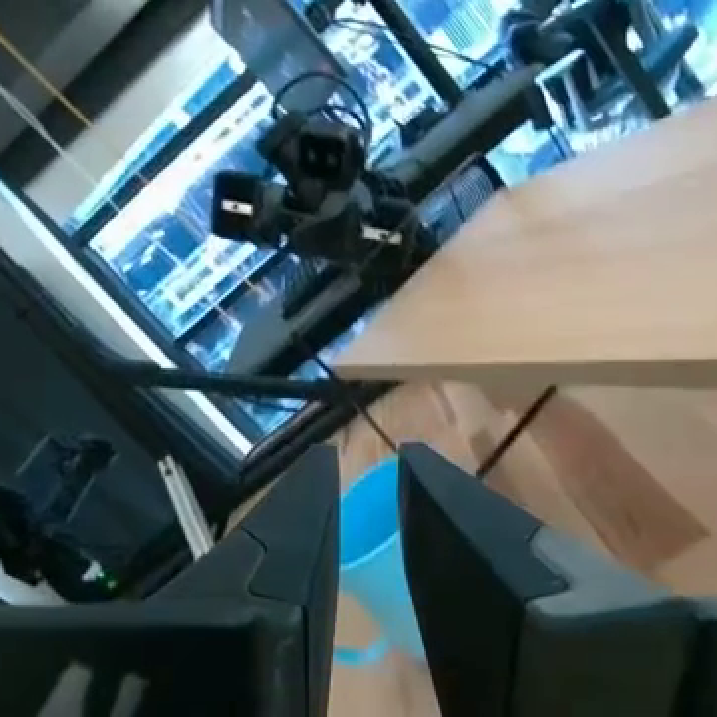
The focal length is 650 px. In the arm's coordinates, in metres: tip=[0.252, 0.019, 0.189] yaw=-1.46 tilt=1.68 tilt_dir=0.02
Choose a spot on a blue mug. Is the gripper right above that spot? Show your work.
Blue mug: pixel (365, 516)
Where the gripper would land: (577, 703)
Error right in the image ~ -0.072 m
Error up in the image ~ 0.267 m
Image right, in the arm's axes = (cos(yaw), sin(yaw)) = (cos(-1.46), sin(-1.46)) = (0.111, -0.994)
Image up, in the arm's axes = (-sin(yaw), cos(yaw)) = (0.994, 0.111)
Move = error right * image right + error up * image up = -0.072 * (0.111, -0.994) + 0.267 * (0.994, 0.111) = (0.257, 0.101) m
Goal = tip + move = (0.252, 0.019) + (0.257, 0.101) = (0.509, 0.120) m
Distance to move = sqrt(0.257**2 + 0.101**2) = 0.276 m
Lined up (within 0.02 m)? 0.276 >= 0.02, so no
